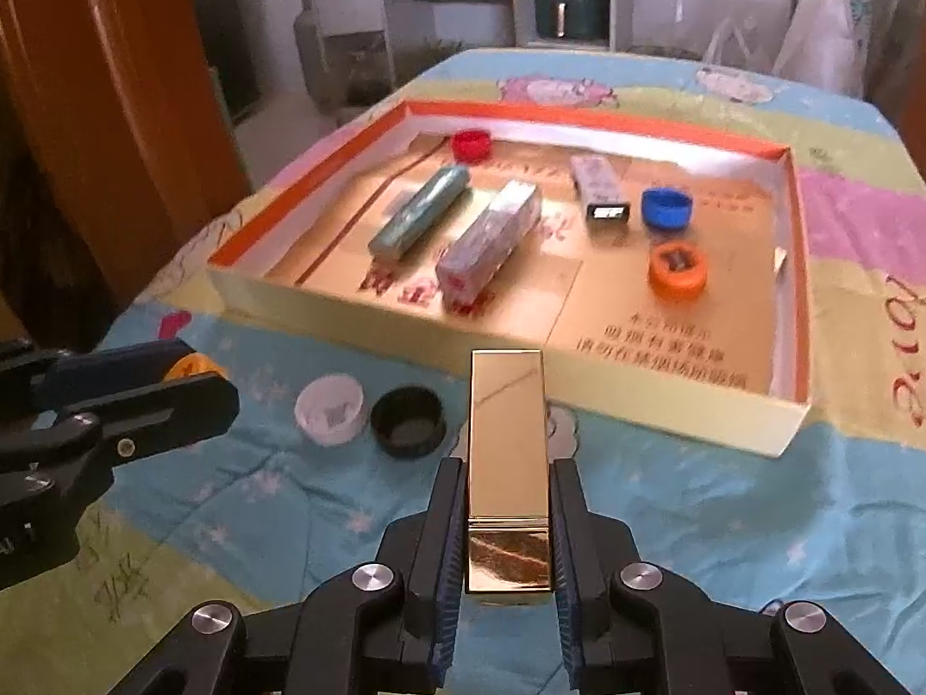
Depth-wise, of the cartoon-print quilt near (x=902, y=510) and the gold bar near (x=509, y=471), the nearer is the gold bar.
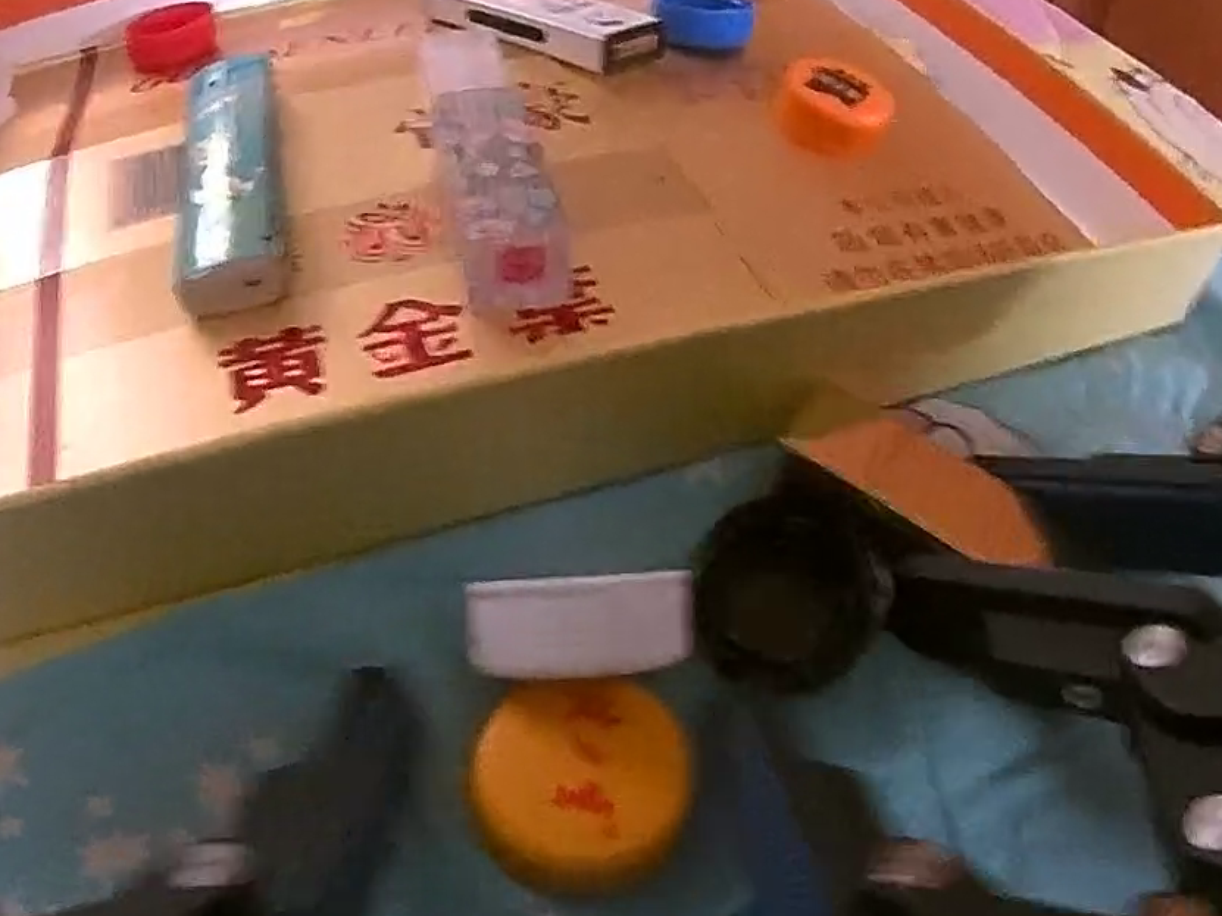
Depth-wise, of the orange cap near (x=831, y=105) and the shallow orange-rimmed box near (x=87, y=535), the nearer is the shallow orange-rimmed box.
